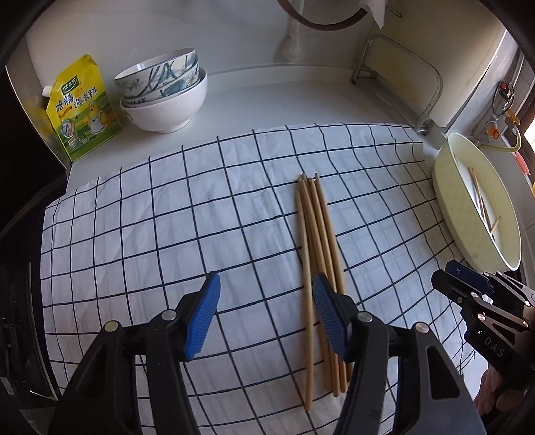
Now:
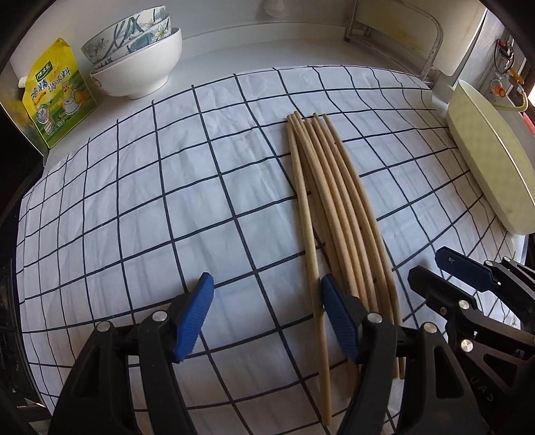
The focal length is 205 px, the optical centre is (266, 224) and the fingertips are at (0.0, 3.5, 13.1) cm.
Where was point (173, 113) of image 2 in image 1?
[201, 162]
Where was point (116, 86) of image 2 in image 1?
[146, 123]
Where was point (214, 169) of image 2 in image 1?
[236, 221]
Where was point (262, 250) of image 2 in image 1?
[270, 285]
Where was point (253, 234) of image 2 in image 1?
[265, 274]
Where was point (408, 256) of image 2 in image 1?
[372, 294]
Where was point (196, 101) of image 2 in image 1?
[221, 155]
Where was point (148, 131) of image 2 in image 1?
[179, 176]
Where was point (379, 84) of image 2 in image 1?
[374, 142]
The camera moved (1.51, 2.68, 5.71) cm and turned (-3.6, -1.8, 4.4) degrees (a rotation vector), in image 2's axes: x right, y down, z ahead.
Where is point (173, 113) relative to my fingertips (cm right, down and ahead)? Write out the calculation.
Match in image 1: (201, 162)
Lens distortion: too large to triangulate
Depth by eye: about 15.7 cm
Right of the camera: about -8.8 cm
Down from the camera: about -10.4 cm
Offset = (right, down, depth) - fingertips = (-8.8, -10.4, 15.7) - (0.0, 3.5, 13.1) = (-8.8, -13.9, 2.6) cm
Between the fingers? no
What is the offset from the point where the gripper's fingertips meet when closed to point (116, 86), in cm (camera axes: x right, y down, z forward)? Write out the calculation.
Match in image 1: (146, 123)
Lens distortion: too large to triangulate
Depth by eye: about 14.1 cm
Right of the camera: about -16.7 cm
Down from the camera: about -15.3 cm
Offset = (right, down, depth) - fingertips = (-16.7, -15.3, 14.1) - (0.0, 3.5, 13.1) = (-16.7, -18.8, 1.0) cm
Between the fingers? no
